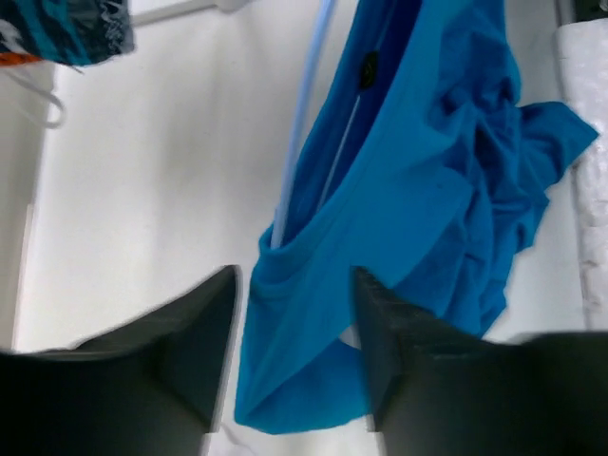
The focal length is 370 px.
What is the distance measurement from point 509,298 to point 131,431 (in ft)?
1.198

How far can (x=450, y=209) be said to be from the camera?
29.9 cm

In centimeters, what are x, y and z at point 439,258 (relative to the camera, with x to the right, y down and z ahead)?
(11.9, 2.3, 33.2)

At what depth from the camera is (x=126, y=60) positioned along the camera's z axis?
553mm

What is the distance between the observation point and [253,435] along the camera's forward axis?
0.403 m

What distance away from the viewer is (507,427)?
0.039 meters

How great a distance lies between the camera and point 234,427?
1.348ft

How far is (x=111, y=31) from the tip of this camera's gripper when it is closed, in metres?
0.218

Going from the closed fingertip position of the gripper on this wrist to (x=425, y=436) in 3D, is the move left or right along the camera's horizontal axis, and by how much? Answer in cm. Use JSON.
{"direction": "right", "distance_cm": 2.6}

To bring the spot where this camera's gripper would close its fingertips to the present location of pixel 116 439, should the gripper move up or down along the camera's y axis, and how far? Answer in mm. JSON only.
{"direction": "down", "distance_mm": 17}

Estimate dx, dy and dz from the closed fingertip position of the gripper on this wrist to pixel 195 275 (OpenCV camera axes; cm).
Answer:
(-13.2, 3.6, 30.9)

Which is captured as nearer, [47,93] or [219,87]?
[219,87]

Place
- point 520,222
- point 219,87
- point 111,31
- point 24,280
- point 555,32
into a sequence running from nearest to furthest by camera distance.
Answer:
point 111,31
point 520,222
point 555,32
point 219,87
point 24,280

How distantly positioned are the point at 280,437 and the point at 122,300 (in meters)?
0.267

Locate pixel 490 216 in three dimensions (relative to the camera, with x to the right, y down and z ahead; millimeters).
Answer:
(165, -15, 332)

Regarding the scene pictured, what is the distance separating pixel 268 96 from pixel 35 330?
0.462m

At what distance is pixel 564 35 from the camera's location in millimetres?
373

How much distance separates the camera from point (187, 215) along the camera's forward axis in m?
0.476

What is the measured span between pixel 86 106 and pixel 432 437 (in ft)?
2.155

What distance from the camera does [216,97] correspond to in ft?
1.620

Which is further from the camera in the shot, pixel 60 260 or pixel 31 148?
pixel 31 148

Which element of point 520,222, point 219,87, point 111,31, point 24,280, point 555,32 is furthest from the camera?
point 24,280

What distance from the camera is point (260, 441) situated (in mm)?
400

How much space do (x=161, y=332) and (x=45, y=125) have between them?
2.162ft

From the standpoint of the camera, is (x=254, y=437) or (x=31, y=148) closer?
(x=254, y=437)

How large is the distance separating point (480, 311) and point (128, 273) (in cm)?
42.2

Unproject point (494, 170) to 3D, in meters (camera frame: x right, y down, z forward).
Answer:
(0.169, -0.056, 0.332)
